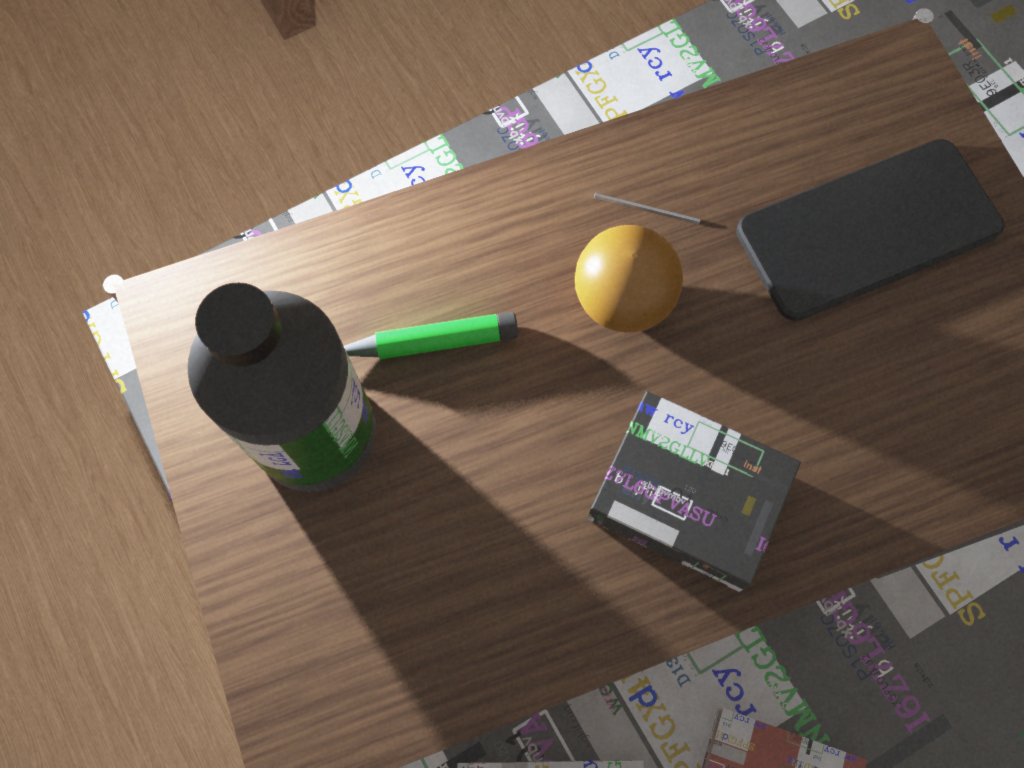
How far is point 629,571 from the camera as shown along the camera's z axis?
50.3cm

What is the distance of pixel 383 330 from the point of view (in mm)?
545

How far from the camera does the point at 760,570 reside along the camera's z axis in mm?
503

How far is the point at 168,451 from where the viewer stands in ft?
1.717

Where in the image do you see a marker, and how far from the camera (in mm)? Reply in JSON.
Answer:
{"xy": [436, 337], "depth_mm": 529}

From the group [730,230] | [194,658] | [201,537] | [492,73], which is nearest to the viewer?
[201,537]

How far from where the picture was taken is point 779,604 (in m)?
0.498

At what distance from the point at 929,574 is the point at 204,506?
29.24 inches

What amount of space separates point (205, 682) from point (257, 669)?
1.203 m

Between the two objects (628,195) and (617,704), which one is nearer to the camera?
(628,195)

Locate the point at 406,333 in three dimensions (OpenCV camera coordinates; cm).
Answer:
(-5.6, -2.7, 52.9)

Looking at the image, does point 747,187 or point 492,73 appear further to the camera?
point 492,73

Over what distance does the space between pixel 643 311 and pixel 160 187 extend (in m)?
1.583

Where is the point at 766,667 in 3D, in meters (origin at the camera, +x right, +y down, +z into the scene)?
(0.243, 0.271, 0.945)

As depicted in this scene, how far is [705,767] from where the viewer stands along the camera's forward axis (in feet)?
2.982

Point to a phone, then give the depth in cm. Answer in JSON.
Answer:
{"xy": [868, 229], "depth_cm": 55.5}

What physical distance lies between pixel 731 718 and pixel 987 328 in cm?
50.0

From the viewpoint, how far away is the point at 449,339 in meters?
0.529

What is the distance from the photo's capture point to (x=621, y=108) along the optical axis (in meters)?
1.142
